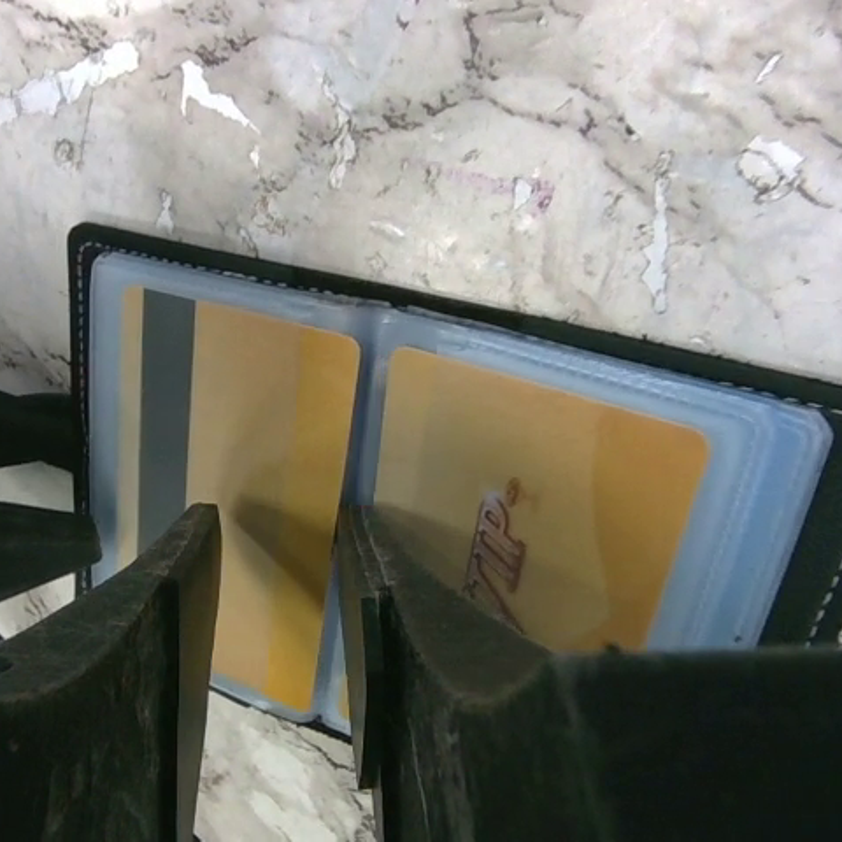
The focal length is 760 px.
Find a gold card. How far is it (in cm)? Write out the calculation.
Location: (541, 481)
Opposite edges: (377, 467), (675, 554)
Size in pixels = sqrt((675 - 377)**2 + (554 - 467)**2) = 310 px
Physical size ~ 5.3 cm
Distance = focal length * physical size / size in pixels = 760 * 5.3 / 310 = 13.0 cm
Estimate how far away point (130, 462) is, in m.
0.172
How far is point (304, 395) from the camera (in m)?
0.147
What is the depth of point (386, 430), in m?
0.141
